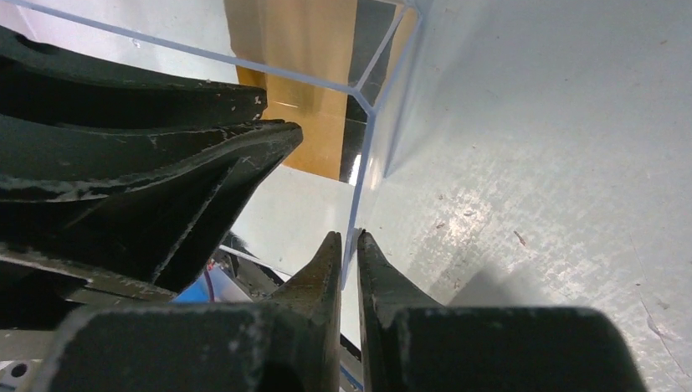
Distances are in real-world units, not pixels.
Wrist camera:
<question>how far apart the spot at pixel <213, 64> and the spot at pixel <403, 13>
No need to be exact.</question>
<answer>around 145mm</answer>
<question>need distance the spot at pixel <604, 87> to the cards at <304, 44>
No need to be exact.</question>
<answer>around 96mm</answer>
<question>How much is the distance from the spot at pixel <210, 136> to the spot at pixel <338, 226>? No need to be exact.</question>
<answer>around 136mm</answer>
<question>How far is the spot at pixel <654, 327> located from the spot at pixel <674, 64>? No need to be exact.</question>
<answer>around 95mm</answer>
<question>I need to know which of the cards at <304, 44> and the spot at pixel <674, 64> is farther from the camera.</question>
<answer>the cards at <304, 44></answer>
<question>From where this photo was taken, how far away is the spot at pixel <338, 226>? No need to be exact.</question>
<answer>around 236mm</answer>
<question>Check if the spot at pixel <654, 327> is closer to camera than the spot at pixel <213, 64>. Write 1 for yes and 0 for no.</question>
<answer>1</answer>
